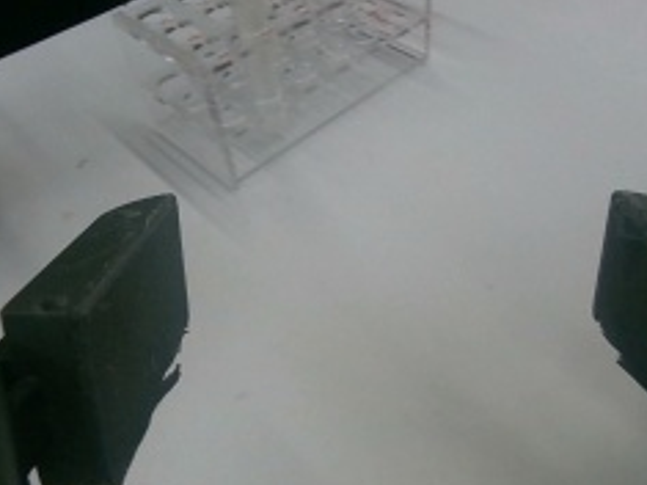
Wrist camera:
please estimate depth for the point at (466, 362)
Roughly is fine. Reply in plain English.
The camera is separated from the point at (466, 362) by 23 centimetres.

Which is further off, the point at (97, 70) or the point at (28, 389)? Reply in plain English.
Between the point at (28, 389) and the point at (97, 70), the one that lies farther from the camera is the point at (97, 70).

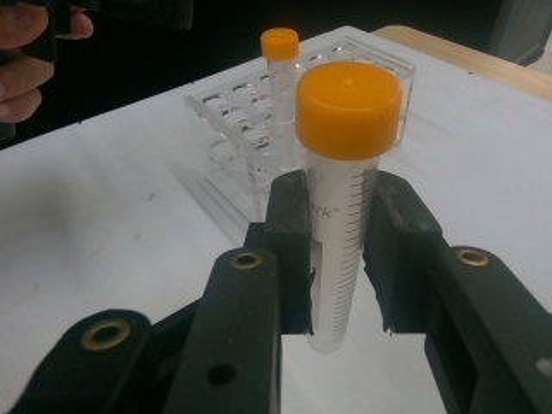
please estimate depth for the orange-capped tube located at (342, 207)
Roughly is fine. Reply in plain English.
The camera is separated from the orange-capped tube located at (342, 207) by 8 centimetres.

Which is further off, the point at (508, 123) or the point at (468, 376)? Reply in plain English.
Between the point at (468, 376) and the point at (508, 123), the one that lies farther from the camera is the point at (508, 123).

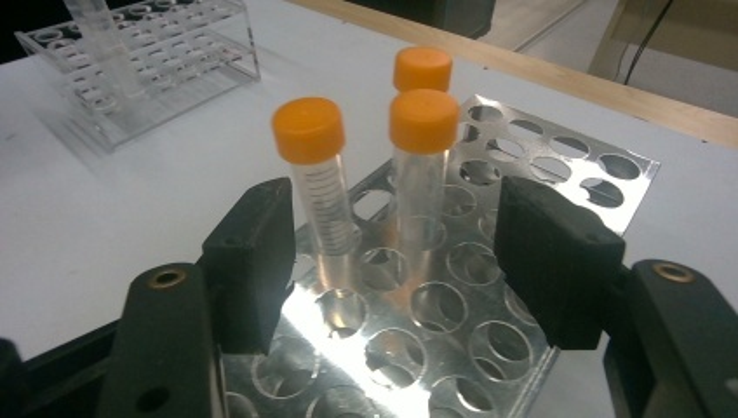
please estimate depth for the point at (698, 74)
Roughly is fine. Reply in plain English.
The camera is separated from the point at (698, 74) by 175 centimetres.

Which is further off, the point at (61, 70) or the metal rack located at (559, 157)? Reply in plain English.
Between the metal rack located at (559, 157) and the point at (61, 70), the one that lies farther from the camera is the point at (61, 70).

